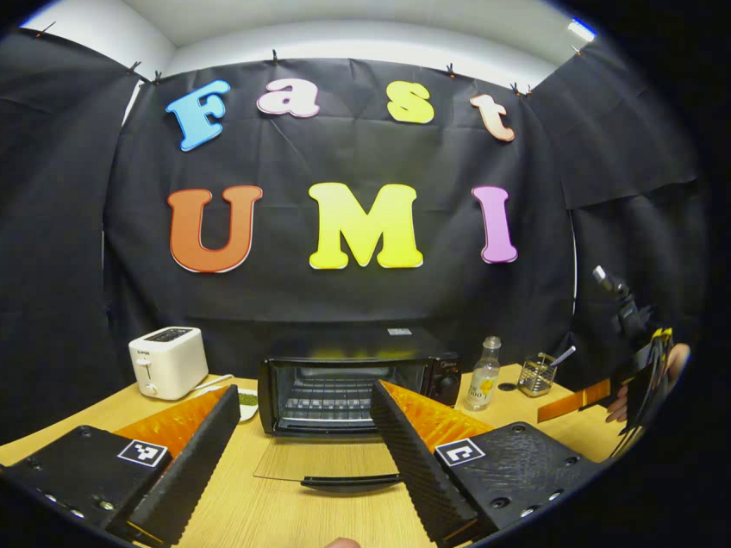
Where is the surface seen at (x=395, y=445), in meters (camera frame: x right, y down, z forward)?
(0.018, 0.086, 0.101)

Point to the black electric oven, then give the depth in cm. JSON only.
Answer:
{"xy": [354, 381], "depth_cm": 59.1}

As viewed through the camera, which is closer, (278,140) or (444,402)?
(444,402)

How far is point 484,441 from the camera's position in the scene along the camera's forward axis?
0.07m

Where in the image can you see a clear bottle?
(482, 376)

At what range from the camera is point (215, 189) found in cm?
71.7

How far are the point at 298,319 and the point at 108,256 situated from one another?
666 millimetres

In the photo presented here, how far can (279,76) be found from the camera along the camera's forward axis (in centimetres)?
77.3

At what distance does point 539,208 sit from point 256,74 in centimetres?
123.1

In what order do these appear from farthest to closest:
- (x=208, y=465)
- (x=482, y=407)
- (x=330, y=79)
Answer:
(x=330, y=79)
(x=482, y=407)
(x=208, y=465)

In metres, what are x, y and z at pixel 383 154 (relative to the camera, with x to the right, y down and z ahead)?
(0.075, -0.443, 0.835)

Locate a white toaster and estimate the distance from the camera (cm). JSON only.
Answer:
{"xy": [166, 362], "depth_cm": 42.4}

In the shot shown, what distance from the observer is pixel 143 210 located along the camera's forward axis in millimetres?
622

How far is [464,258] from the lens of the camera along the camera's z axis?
2.699 feet

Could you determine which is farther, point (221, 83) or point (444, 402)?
point (221, 83)

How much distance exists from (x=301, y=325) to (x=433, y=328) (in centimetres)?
38.8

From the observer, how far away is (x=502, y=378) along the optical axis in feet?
2.10

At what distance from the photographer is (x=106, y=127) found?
467mm

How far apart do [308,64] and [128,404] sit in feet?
4.65

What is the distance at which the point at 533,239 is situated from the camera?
871 mm
